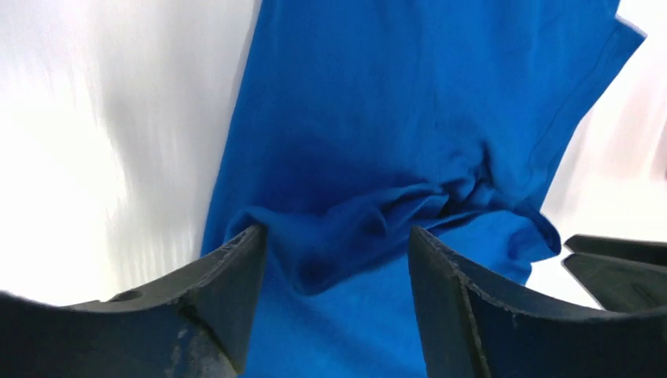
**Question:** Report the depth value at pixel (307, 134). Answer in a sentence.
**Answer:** Pixel (307, 134) sits 16 cm from the camera.

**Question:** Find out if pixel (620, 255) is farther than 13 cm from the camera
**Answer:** Yes.

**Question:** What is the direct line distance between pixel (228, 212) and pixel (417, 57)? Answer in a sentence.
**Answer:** In the real scene, pixel (228, 212) and pixel (417, 57) are separated by 12 cm, point to point.

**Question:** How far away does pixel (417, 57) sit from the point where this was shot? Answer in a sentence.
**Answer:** The distance from the camera to pixel (417, 57) is 17 cm.

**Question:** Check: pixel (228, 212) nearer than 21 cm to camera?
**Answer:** Yes.

